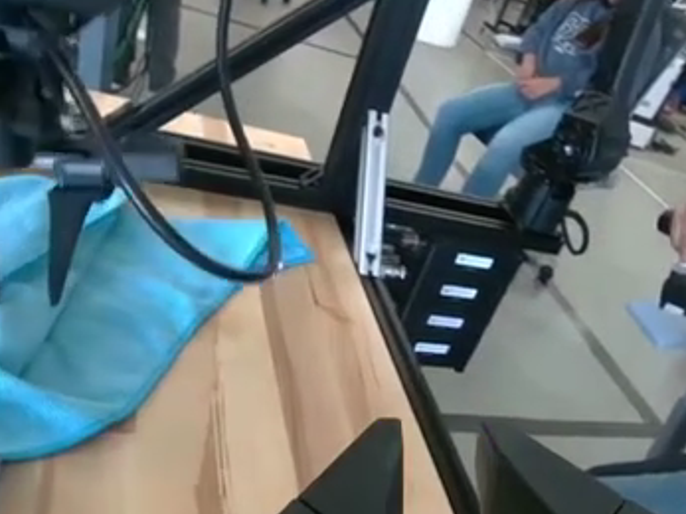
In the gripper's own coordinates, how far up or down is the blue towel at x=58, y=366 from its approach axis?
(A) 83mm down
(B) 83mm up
(A)
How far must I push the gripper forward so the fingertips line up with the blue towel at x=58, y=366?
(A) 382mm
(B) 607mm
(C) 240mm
(C)
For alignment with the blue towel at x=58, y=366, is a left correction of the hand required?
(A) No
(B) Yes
(B)
